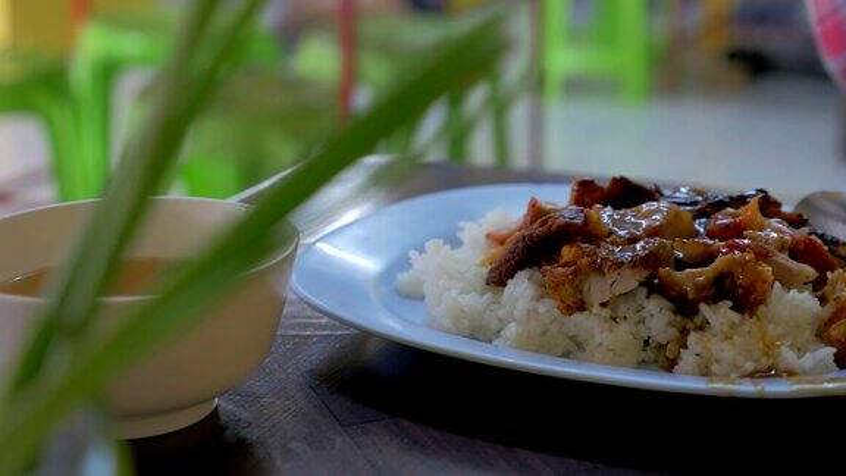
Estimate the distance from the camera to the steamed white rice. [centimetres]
about 53.7 cm

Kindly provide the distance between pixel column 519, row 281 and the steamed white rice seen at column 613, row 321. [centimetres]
about 3.9 cm

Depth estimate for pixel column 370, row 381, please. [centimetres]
about 53.6 cm

